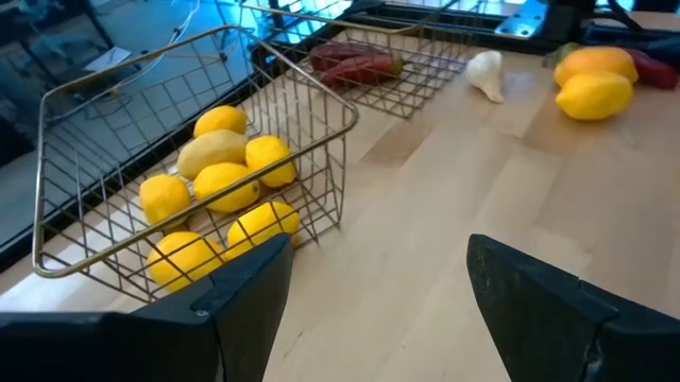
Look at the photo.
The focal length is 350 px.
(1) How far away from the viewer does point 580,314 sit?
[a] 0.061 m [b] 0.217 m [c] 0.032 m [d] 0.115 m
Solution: a
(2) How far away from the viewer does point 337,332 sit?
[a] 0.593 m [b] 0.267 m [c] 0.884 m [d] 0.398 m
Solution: b
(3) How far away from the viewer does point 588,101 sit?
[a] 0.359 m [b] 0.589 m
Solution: a
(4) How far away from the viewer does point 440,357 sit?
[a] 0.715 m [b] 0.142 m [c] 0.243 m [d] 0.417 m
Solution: c
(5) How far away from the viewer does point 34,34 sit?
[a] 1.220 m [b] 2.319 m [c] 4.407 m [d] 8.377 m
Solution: b
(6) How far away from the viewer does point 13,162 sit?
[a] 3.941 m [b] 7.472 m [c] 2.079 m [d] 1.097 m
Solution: c
